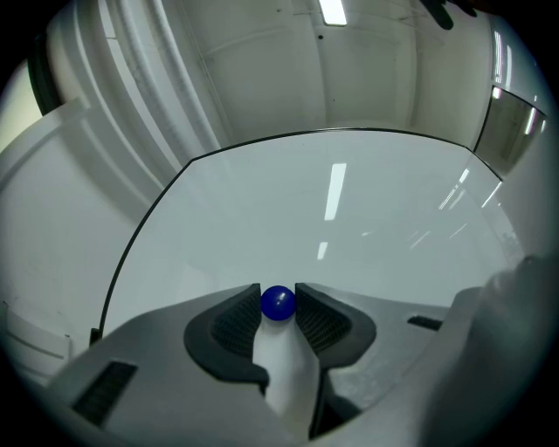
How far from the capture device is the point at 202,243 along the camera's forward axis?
0.564 ft

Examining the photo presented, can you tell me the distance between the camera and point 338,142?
10.99 inches

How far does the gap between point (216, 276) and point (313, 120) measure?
7.157 ft

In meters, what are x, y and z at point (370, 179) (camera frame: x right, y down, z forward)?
(0.146, -0.067, 0.182)

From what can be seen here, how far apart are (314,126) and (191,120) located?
1729 millimetres

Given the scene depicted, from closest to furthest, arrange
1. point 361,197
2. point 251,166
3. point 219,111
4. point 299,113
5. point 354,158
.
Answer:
point 361,197 < point 354,158 < point 251,166 < point 219,111 < point 299,113

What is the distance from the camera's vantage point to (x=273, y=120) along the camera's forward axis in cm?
166.0

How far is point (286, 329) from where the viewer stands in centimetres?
9.5

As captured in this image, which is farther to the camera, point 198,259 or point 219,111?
point 219,111

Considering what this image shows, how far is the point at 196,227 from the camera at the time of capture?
0.195m

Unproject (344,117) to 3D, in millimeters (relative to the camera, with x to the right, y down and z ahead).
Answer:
(1012, -1606, 1618)

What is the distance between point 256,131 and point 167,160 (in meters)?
1.481

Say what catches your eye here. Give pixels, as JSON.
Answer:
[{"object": "strip light", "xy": [332, 10]}]

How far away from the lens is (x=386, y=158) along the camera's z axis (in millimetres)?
211

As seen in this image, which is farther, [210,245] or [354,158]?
[354,158]

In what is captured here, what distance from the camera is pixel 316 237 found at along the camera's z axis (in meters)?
0.143

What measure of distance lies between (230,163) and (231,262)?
0.270 metres

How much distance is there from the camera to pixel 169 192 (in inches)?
12.32
